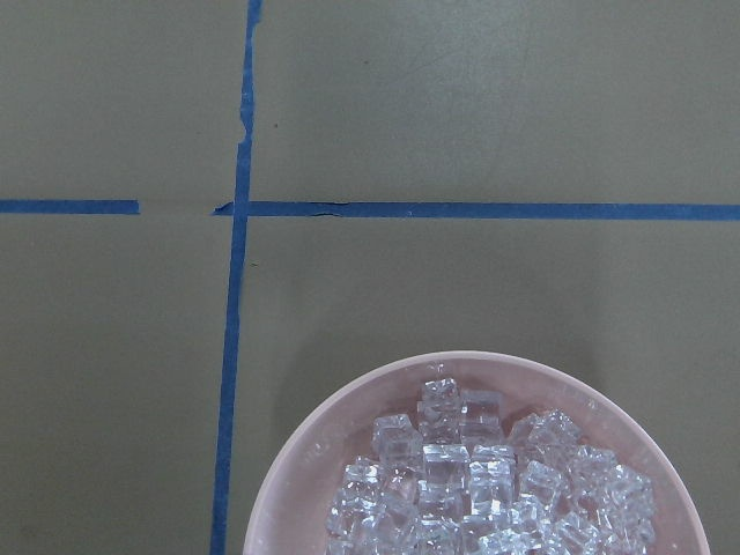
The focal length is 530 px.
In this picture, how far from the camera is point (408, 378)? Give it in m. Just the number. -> 0.263
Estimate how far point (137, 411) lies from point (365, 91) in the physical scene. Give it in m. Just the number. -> 0.263
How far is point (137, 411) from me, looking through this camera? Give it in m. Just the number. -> 0.354
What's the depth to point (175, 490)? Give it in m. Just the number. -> 0.346
